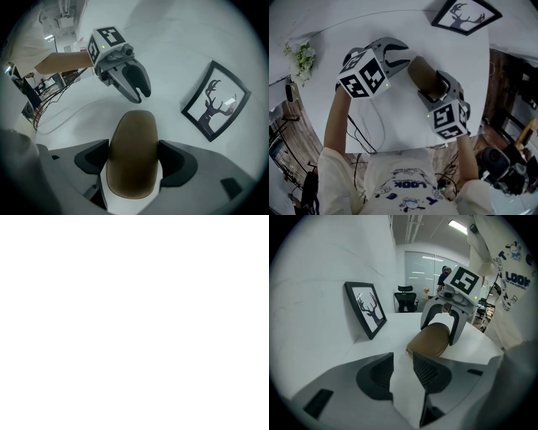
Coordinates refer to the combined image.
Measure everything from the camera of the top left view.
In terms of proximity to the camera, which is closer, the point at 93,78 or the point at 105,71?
the point at 105,71

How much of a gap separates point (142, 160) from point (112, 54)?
0.636 feet

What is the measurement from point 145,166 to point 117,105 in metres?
0.197

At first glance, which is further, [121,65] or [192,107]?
[192,107]

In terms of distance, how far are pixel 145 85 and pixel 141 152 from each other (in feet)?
0.485

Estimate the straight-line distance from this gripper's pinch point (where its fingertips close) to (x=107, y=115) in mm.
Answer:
124

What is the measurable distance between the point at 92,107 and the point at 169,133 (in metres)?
0.274

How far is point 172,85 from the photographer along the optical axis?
0.773ft

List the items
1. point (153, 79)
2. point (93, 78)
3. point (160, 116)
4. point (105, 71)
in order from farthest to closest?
point (93, 78) → point (153, 79) → point (160, 116) → point (105, 71)

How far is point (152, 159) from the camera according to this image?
0.277 feet

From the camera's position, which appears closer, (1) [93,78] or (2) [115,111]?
(2) [115,111]

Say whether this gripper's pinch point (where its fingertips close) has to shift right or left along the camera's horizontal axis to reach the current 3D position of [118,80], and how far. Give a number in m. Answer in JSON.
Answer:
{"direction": "left", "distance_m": 0.021}

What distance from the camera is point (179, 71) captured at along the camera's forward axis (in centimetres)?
18.8

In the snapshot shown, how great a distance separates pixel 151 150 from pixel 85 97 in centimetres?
33.5

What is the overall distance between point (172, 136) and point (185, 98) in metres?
0.175

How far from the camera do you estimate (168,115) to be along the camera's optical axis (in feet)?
0.650

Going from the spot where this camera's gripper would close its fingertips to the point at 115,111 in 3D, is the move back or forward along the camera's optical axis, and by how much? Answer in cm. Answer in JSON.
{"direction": "forward", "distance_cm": 10.3}

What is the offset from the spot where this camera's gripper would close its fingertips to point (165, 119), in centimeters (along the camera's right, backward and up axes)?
(10.9, -8.2, 1.7)

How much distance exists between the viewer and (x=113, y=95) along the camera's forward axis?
0.271 meters

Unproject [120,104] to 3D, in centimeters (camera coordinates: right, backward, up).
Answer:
(-4.9, -23.3, 1.4)

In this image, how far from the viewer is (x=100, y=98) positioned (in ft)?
0.843

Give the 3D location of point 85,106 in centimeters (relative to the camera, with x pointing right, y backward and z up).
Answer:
(-19.5, -22.3, 0.8)

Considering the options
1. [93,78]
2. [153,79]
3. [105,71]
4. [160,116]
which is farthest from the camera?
[93,78]

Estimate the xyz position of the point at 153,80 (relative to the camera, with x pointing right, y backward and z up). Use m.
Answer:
(0.100, -0.295, 0.136)

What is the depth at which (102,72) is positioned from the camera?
111 mm

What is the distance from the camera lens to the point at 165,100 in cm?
25.1

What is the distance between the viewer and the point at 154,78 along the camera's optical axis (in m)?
0.287
